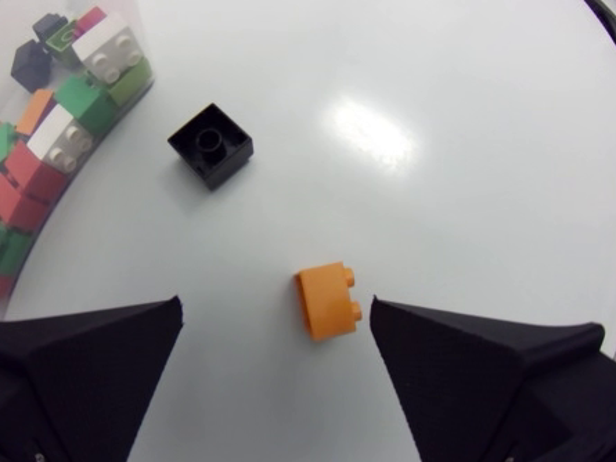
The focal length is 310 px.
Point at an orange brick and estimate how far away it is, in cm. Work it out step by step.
Location: (330, 300)
Opposite edges: (321, 266), (336, 335)
Span in the image = sqrt((336 - 321)**2 + (335 - 266)**2) = 71 px
True span ~ 3.1 cm
Depth = focal length * true span / span in the image = 310 * 3.1 / 71 = 13.5 cm
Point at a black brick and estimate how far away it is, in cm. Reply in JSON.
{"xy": [212, 144], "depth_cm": 16.4}
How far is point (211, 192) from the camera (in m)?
0.17
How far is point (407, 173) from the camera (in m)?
0.17
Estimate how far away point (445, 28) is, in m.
0.20
